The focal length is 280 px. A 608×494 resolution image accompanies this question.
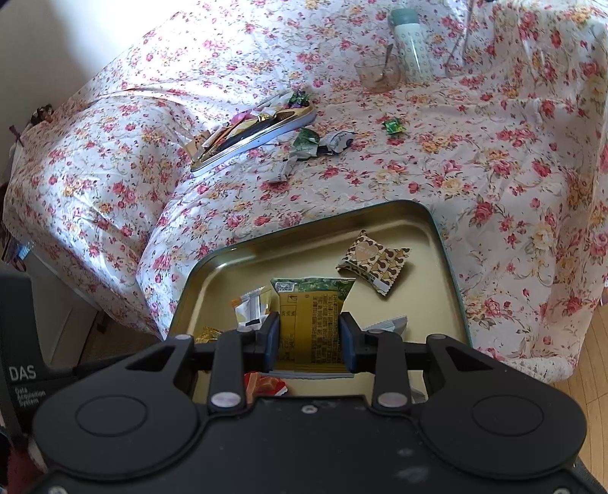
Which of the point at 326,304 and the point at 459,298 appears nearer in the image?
the point at 326,304

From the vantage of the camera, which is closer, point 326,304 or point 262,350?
point 262,350

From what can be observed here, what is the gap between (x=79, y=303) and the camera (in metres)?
1.38

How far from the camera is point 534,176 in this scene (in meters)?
0.25

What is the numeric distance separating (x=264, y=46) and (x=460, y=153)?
19.89 inches

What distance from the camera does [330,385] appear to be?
0.680 ft

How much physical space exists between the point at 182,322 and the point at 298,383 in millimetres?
181

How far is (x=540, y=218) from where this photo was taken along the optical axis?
0.783 ft

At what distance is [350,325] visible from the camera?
0.11 meters

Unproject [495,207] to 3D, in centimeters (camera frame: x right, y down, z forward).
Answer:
(20.0, -4.6, 26.0)

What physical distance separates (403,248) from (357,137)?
253 millimetres

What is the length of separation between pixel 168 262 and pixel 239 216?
14.3cm

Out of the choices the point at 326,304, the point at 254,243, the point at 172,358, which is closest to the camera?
the point at 172,358

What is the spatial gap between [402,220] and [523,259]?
0.496 feet

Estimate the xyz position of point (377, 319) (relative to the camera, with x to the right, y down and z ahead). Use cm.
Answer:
(6.3, 6.7, 25.9)

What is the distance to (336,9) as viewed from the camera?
0.45 meters

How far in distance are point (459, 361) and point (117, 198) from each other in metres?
0.62

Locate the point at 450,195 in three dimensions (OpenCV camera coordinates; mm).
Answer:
(155, -60, 287)

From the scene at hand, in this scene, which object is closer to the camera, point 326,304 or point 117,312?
point 326,304

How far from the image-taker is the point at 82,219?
41.6 cm

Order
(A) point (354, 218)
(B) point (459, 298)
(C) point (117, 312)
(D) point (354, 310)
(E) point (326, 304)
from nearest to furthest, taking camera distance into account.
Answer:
(E) point (326, 304) → (B) point (459, 298) → (D) point (354, 310) → (A) point (354, 218) → (C) point (117, 312)

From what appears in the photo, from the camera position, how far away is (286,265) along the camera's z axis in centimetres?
34.4

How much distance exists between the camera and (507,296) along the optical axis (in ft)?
0.81
